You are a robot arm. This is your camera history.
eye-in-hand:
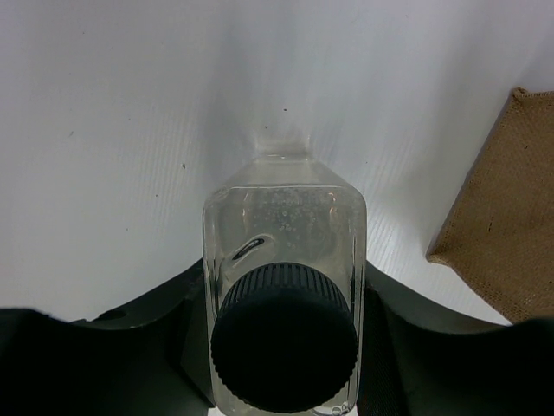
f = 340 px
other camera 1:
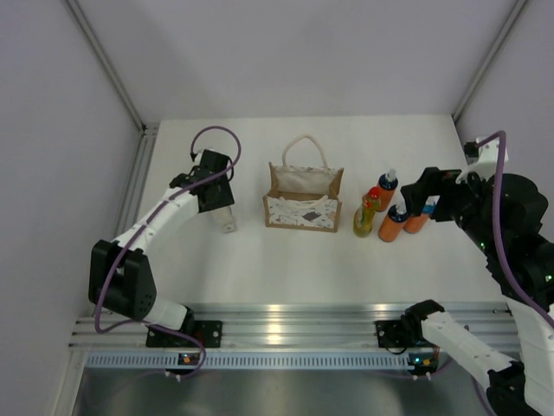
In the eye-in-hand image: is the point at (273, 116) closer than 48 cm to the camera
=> yes
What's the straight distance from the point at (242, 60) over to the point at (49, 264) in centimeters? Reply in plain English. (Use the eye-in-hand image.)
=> Looks like 21.4 cm.
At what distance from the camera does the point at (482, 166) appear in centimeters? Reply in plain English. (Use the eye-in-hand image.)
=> It's about 24.8 cm away.
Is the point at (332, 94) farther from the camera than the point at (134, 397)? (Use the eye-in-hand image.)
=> yes
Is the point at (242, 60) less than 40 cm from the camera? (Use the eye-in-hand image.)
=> yes
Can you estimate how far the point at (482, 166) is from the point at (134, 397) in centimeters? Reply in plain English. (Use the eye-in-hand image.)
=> Best guess: 26.5 cm.
